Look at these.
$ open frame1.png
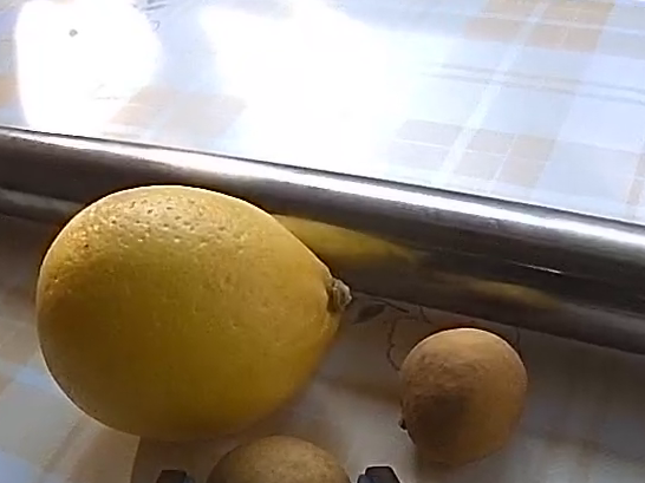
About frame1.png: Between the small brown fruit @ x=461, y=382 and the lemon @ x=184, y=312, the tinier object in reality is the small brown fruit.
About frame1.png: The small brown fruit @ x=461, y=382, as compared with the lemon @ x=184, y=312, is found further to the right in the image.
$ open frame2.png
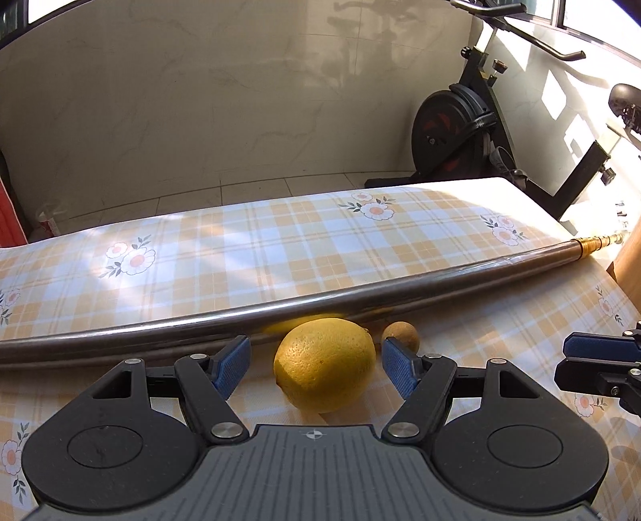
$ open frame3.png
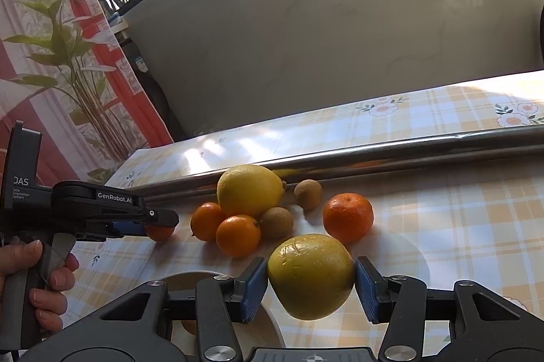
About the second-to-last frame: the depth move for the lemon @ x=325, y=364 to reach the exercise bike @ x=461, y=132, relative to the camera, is farther
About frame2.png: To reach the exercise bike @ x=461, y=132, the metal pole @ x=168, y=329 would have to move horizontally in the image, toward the right.
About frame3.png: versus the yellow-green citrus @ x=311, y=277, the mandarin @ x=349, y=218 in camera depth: farther
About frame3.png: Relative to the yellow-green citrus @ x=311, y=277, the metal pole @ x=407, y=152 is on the right in the image.
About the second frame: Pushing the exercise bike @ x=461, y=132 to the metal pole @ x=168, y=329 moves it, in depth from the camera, closer
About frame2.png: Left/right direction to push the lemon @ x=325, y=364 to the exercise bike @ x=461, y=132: right.
